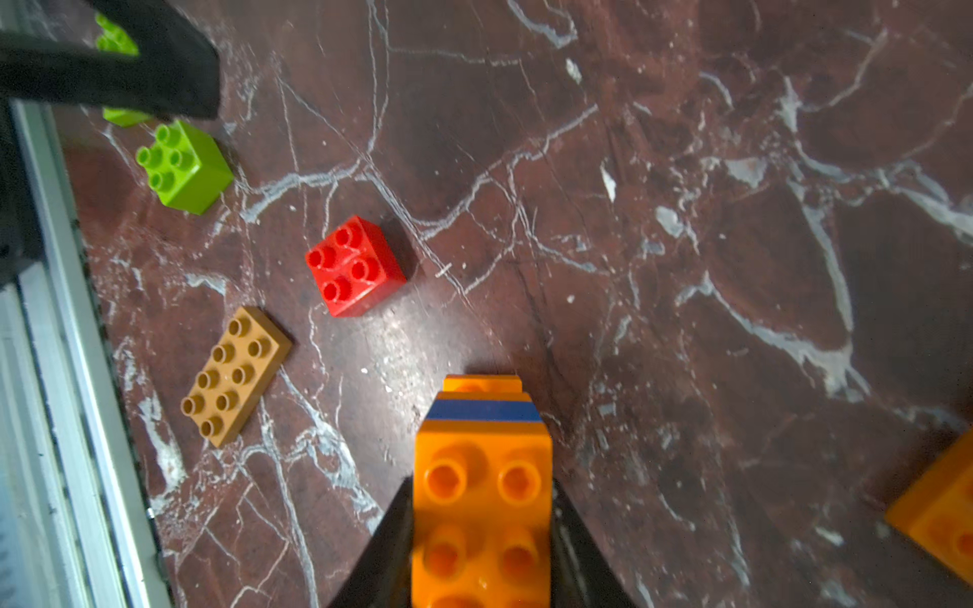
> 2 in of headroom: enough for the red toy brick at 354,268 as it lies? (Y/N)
Y.
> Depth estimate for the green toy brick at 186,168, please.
6.9 in.
